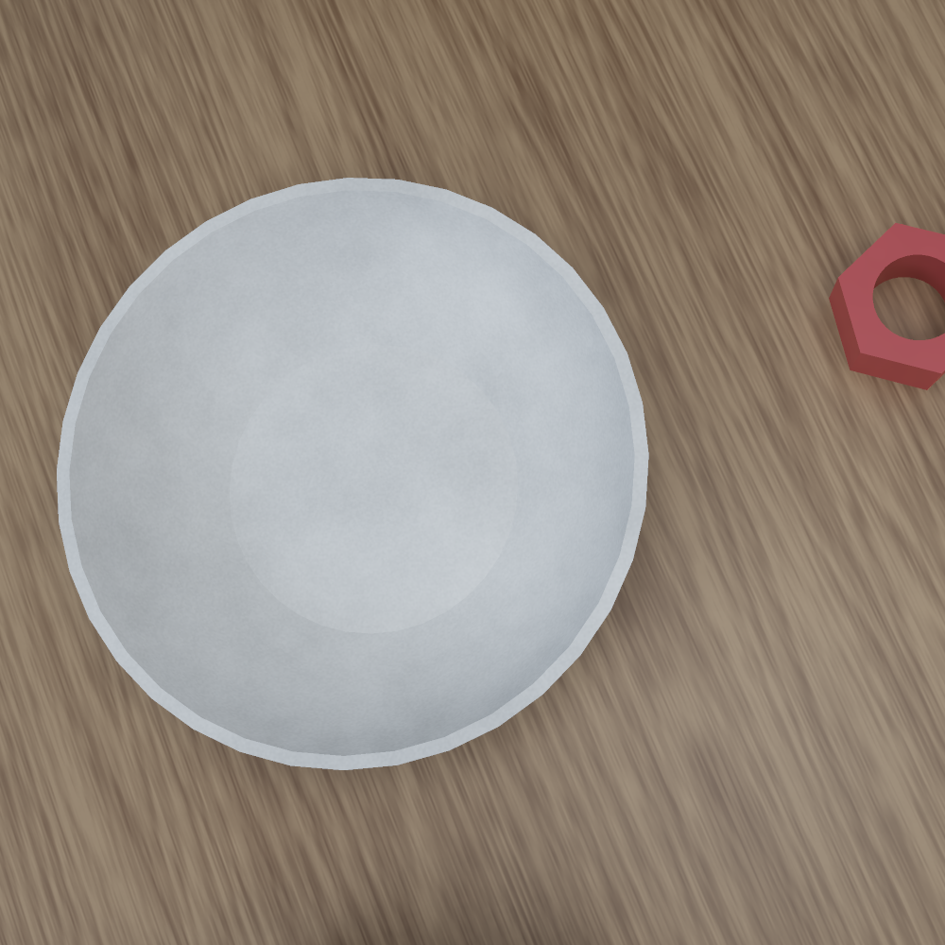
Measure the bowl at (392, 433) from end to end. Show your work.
Real size ≈ 13.2 cm
Opposite edges: (140, 686), (564, 262)
Apparent size = √((564 − 140)² + (686 − 262)²) = 600 px
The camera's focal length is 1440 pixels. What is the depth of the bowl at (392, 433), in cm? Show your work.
Depth = focal length × real size ÷ apparent size = 1440 × 13.2 ÷ 600 = 31.7 cm
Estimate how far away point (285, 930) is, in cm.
33.8
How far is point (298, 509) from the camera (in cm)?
35.0
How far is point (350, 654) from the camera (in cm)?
33.9
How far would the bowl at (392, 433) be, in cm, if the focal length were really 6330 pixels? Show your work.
Depth = focal length × real size ÷ apparent size = 6330 × 13.2 ÷ 600 = 139.3 cm
